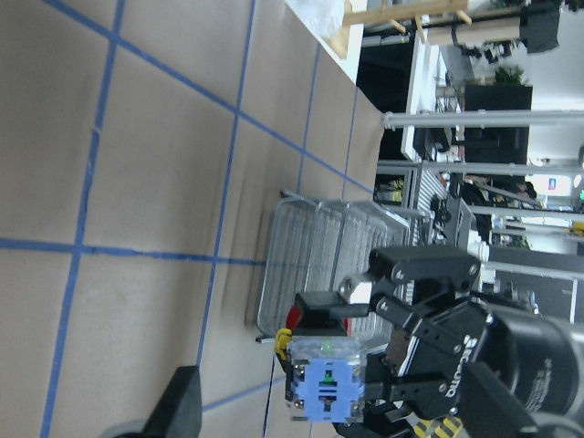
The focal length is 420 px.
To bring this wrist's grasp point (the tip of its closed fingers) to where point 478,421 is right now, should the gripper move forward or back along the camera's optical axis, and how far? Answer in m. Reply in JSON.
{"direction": "back", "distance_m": 0.031}

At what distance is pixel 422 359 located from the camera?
0.256 m

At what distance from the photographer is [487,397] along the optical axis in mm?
123

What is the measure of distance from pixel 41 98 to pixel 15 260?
160mm

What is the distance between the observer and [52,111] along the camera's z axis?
42.4 centimetres

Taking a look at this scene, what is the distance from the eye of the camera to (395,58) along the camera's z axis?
2.050 meters

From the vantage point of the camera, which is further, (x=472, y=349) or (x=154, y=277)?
(x=154, y=277)

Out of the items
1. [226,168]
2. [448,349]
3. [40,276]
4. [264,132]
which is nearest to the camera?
[448,349]

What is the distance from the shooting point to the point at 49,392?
0.453 meters

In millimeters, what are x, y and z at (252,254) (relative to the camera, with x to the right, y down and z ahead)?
(-76, 60, 759)

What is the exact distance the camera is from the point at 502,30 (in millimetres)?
1738

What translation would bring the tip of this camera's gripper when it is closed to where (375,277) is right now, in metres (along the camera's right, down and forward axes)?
(0.034, -0.025, 0.083)

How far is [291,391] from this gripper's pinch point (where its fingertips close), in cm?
6.1

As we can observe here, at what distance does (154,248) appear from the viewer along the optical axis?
0.561 metres

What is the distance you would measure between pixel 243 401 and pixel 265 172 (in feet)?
1.404

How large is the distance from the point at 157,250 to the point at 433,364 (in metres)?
0.409

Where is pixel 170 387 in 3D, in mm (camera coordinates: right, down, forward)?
(-38, 51, 130)

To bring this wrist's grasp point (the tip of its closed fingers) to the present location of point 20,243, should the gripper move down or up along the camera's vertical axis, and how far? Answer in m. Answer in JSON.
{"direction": "up", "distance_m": 0.035}

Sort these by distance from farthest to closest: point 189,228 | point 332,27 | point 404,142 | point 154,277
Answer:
point 404,142, point 332,27, point 189,228, point 154,277

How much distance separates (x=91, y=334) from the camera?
49.1 cm

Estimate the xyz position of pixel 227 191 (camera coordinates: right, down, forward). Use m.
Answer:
(-0.108, -0.047, 0.681)

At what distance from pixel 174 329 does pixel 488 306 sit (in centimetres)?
46.2

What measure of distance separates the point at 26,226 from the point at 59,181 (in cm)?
5.6

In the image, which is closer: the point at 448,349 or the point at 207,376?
the point at 448,349

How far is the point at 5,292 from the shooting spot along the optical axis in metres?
0.403

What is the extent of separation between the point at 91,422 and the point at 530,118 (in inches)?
47.66

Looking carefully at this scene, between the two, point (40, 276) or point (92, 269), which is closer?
point (40, 276)
